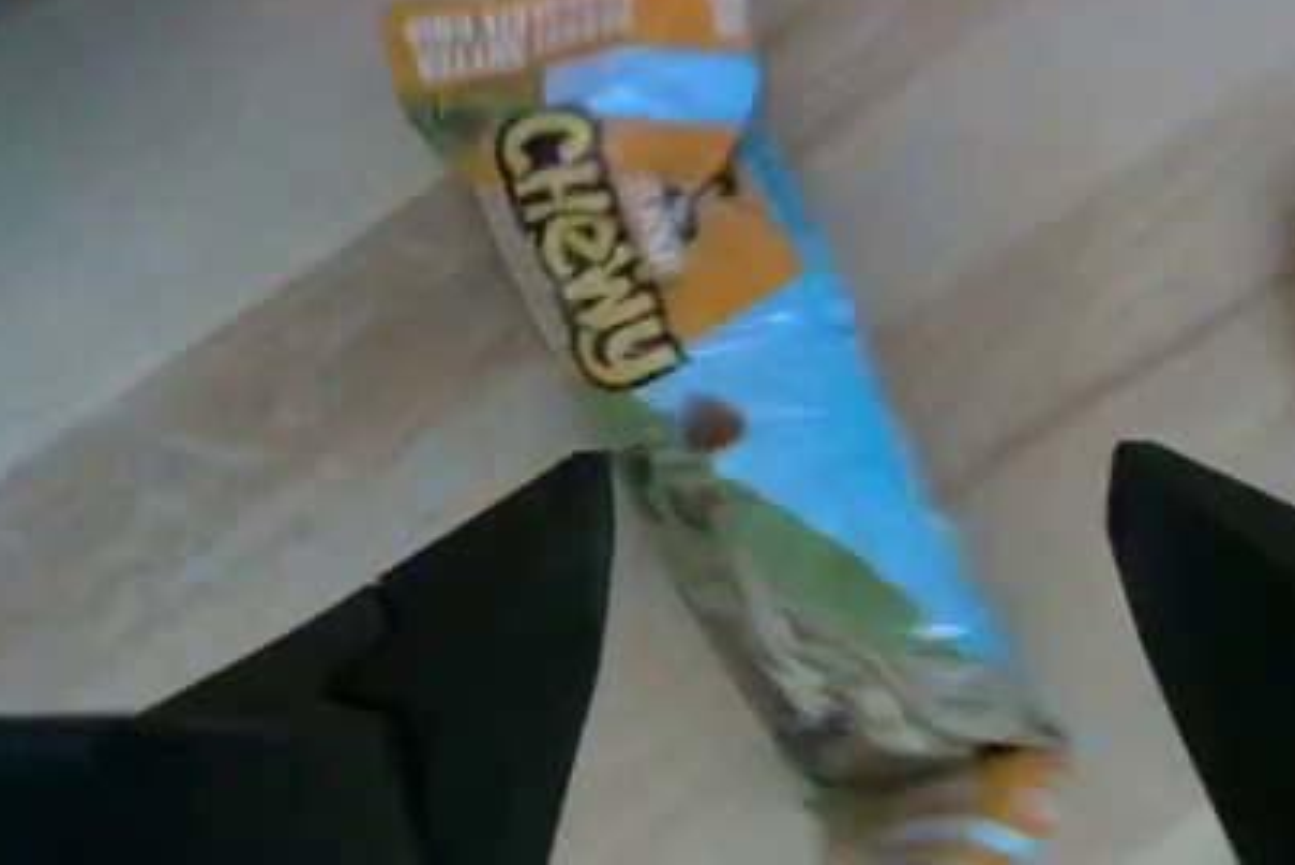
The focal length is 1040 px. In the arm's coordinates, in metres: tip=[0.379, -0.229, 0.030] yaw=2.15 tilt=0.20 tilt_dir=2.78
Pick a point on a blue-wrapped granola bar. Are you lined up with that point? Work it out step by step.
Blue-wrapped granola bar: pixel (705, 352)
Spot straight below the gripper: (835, 445)
Error right in the picture ≈ -0.014 m
Error up in the picture ≈ 0.012 m
Picture right, in the arm's axes = (cos(yaw), sin(yaw)) = (cos(2.15), sin(2.15)) = (-0.547, 0.837)
Picture up, in the arm's axes = (-sin(yaw), cos(yaw)) = (-0.837, -0.547)
Move = error right × picture right + error up × picture up = -0.014 × (-0.547, 0.837) + 0.012 × (-0.837, -0.547) = (-0.002, -0.018) m
New position = tip + move = (0.379, -0.229) + (-0.002, -0.018) = (0.377, -0.247) m
Distance to move = √((-0.002)² + (-0.018)²) = 0.018 m
Lined up (within 0.02 m)? 0.018 < 0.02, so yes
